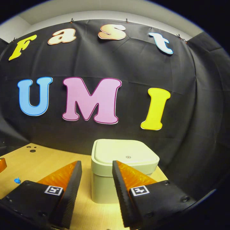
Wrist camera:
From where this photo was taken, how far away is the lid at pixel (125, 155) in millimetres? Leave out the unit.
276
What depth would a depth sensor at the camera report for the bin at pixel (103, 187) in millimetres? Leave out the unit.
220
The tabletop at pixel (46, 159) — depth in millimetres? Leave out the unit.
524
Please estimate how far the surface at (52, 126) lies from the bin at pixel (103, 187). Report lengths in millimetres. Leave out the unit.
597
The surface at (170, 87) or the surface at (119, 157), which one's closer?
surface at (119, 157)
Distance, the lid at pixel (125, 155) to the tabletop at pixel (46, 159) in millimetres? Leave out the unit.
595
